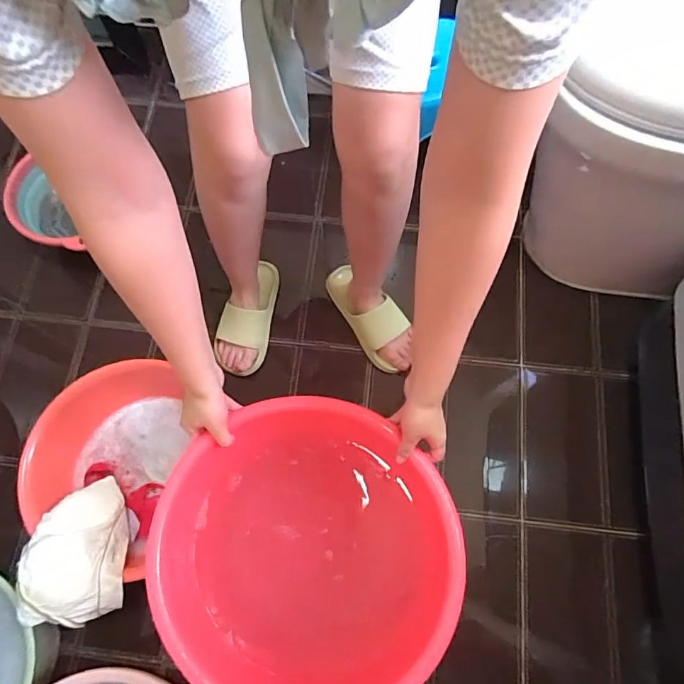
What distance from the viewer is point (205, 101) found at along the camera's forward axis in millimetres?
536

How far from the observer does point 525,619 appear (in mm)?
751

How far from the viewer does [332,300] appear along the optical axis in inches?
38.86

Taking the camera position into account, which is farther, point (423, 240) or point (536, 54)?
point (423, 240)

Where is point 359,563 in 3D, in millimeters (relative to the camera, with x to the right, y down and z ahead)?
(23, 290, 568)

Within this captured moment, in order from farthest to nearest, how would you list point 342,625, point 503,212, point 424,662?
point 342,625 → point 424,662 → point 503,212

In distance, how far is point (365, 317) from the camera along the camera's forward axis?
3.060 feet

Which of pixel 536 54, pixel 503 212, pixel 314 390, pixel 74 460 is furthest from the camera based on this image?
pixel 314 390

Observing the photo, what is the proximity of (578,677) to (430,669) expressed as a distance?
745mm

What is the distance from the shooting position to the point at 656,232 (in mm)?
888

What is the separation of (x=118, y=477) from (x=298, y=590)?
44.4cm

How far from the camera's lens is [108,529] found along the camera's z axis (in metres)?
0.712

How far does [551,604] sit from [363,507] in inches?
30.22

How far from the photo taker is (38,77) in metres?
0.247

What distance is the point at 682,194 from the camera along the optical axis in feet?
2.814

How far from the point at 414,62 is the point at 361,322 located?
0.492 meters

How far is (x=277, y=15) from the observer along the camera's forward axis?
0.258m

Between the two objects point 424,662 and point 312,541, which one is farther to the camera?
point 312,541

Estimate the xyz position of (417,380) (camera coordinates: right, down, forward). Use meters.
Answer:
(0.079, 0.042, 0.474)

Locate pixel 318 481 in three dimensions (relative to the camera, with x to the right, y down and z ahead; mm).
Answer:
(-34, 200, 631)

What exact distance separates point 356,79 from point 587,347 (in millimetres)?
739

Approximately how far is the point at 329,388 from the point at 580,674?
89.2 centimetres

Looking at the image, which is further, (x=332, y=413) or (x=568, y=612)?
(x=568, y=612)
